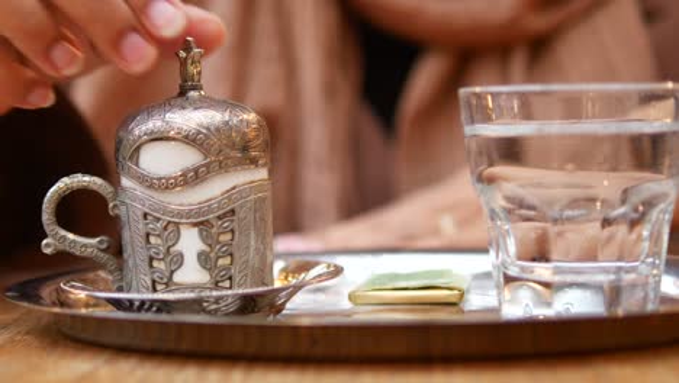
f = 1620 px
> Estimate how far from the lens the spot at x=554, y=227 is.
0.592 meters
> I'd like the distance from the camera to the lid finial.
0.625 meters
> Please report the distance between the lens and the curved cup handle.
0.628 meters
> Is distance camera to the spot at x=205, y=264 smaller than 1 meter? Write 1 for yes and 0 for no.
1
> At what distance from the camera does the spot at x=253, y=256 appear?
0.618 meters
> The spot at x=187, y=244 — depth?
0.605 meters
